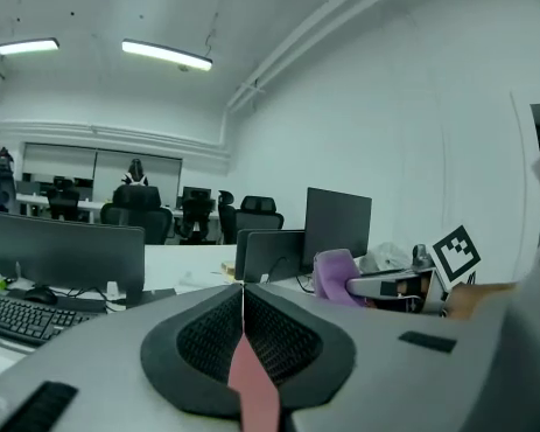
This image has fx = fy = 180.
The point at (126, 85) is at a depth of 2.11 m.
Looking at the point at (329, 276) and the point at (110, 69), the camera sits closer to the point at (329, 276).
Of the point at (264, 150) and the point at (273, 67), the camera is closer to the point at (273, 67).
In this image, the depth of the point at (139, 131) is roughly 2.17 m.
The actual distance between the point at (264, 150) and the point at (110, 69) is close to 3.29 m.
